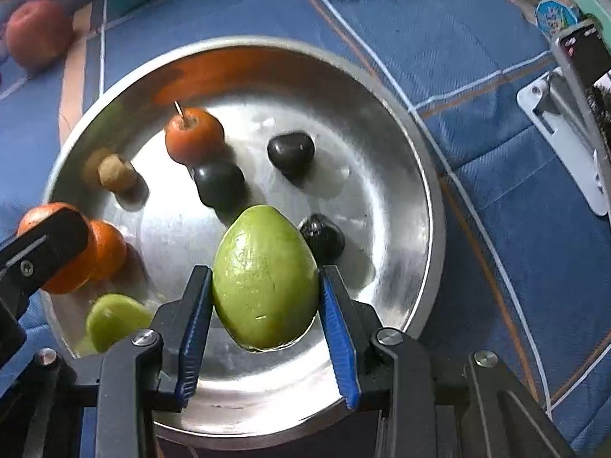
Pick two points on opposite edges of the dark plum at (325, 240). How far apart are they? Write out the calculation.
True size ≈ 2.7 cm
Edges: (311, 214), (337, 261)
Size in pixels = √((337 - 311)² + (261 - 214)²) = 54 px
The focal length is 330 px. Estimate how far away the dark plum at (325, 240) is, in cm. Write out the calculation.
Depth = focal length × true size / size in pixels = 330 × 2.7 / 54 = 16.5 cm
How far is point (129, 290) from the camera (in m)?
0.187
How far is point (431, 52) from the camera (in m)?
0.209
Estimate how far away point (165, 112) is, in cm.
22.1
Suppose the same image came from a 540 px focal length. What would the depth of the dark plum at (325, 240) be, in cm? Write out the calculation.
Depth = focal length × true size / size in pixels = 540 × 2.7 / 54 = 27.0 cm
